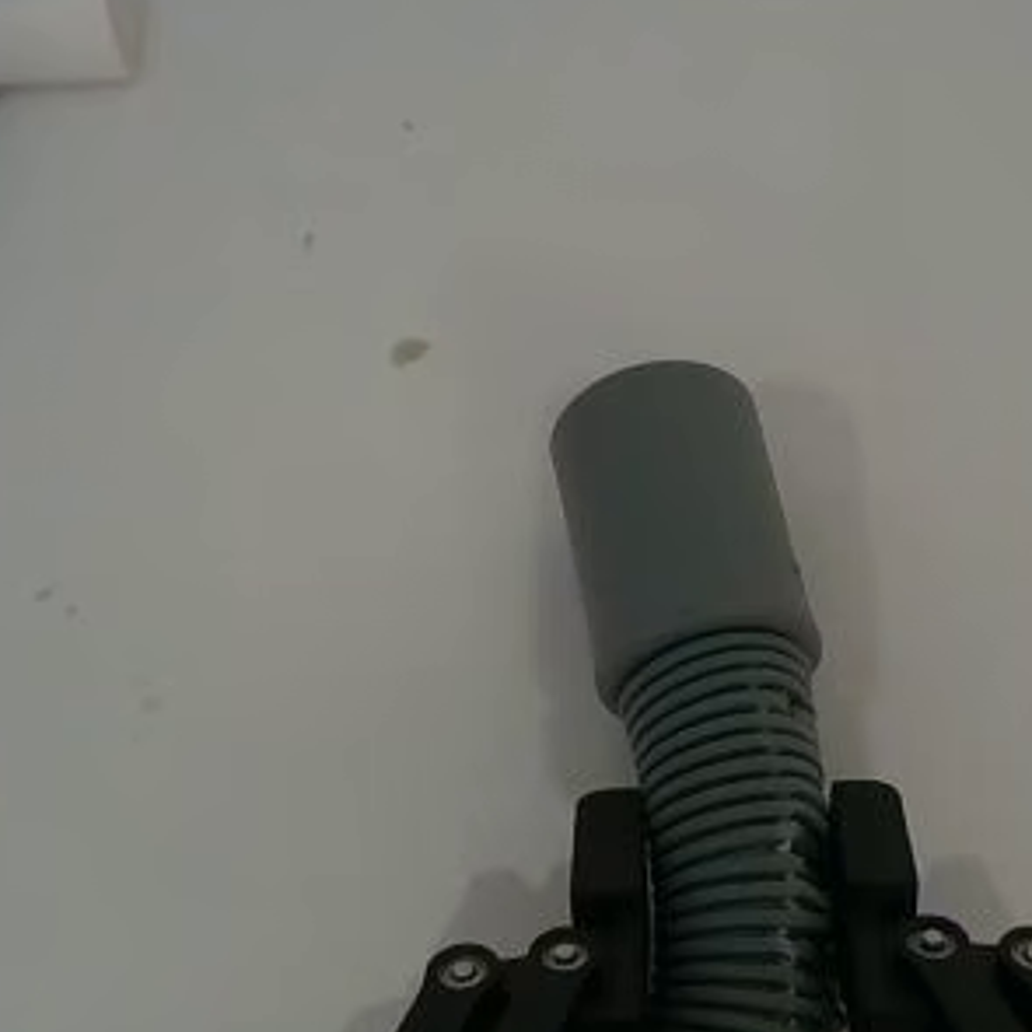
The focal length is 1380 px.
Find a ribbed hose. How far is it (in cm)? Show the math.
Pixel: (722, 718)
Opposite edges: (652, 879), (820, 872)
Size in the image = √((820 − 652)² + (879 − 872)²) = 168 px
Physical size ≈ 2.0 cm
Depth = focal length × physical size / size in the image = 1380 × 2.0 / 168 = 16.4 cm
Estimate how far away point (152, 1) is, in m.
0.252
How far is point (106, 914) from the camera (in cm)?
18.4
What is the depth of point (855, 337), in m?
0.220
